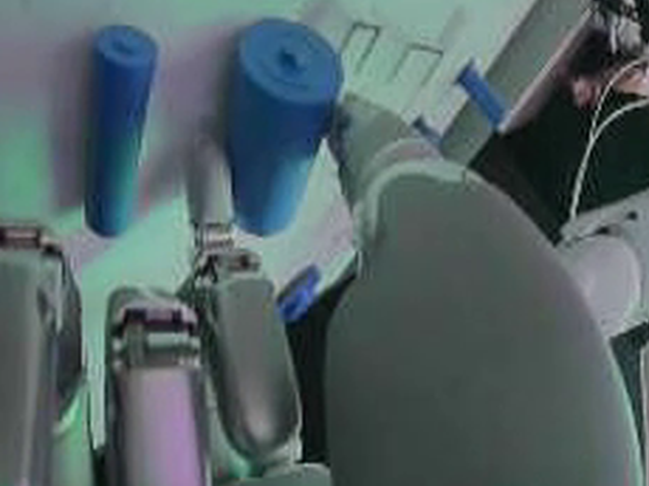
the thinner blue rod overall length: 5 cm
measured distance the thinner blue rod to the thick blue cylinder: 4 cm
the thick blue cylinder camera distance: 11 cm
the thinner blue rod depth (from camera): 8 cm
